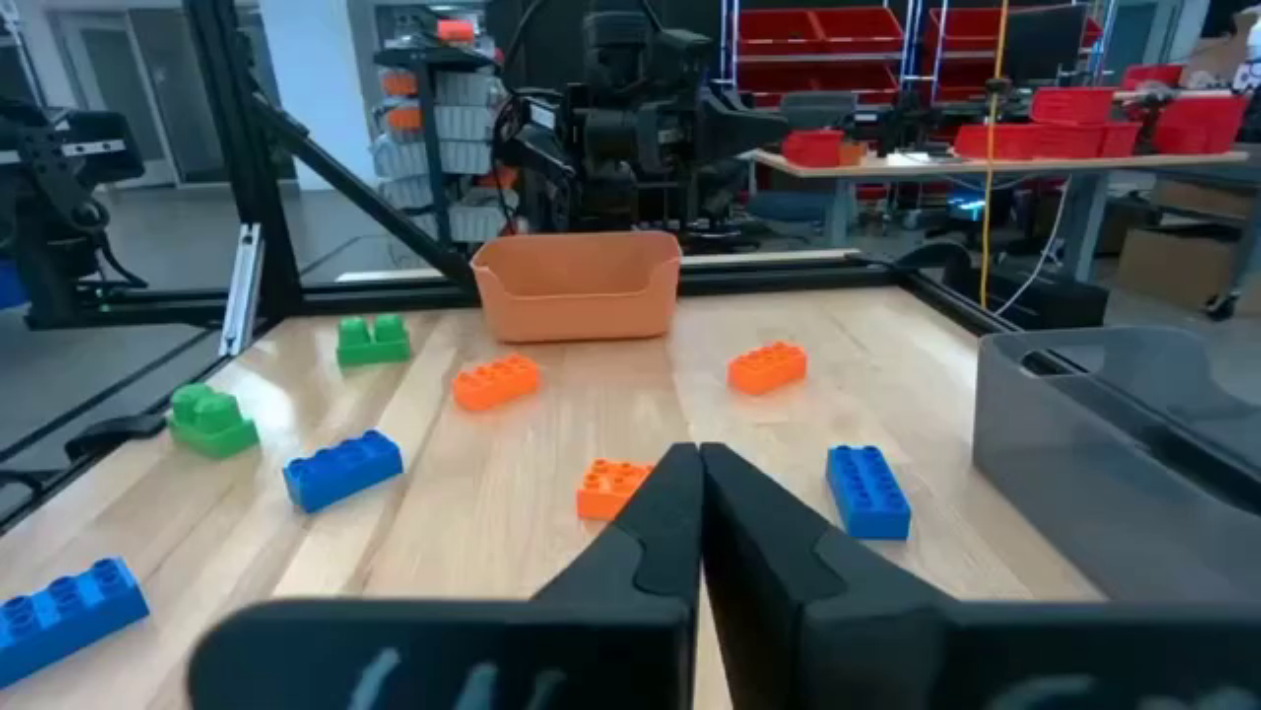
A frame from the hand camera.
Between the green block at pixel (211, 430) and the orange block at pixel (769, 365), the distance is 41 cm.
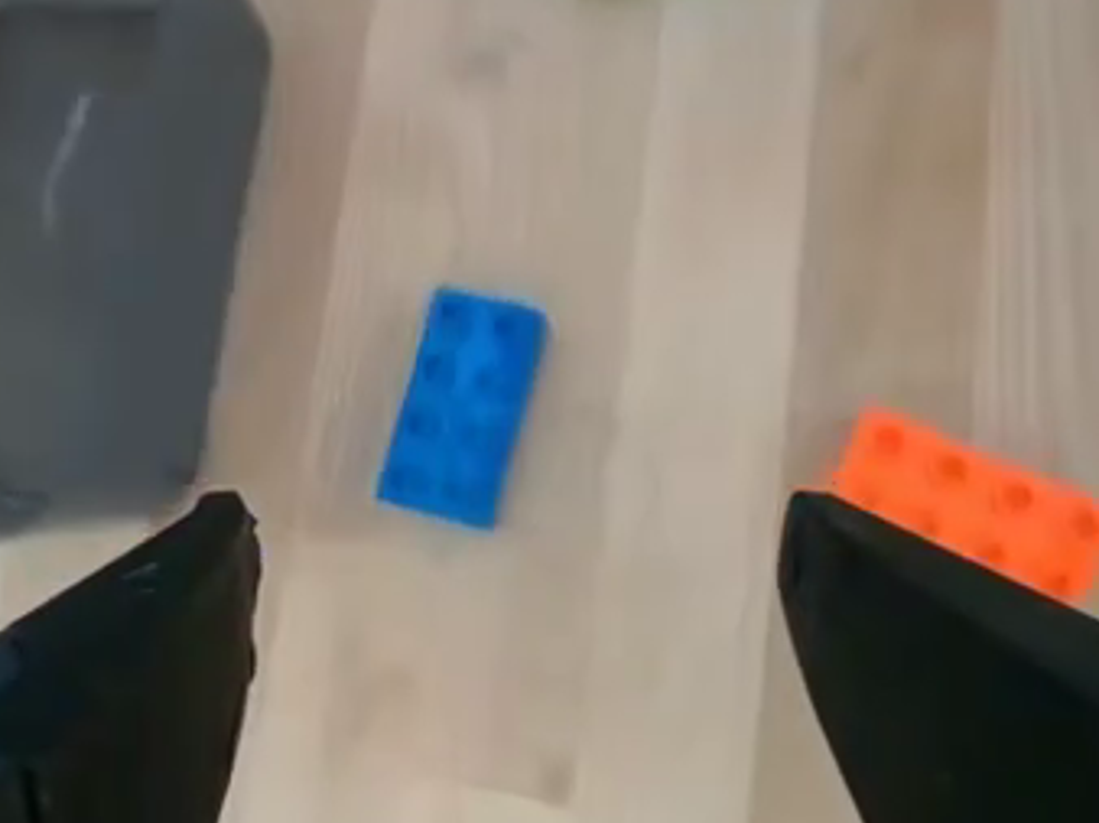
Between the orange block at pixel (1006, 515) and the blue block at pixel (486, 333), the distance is 14 cm.
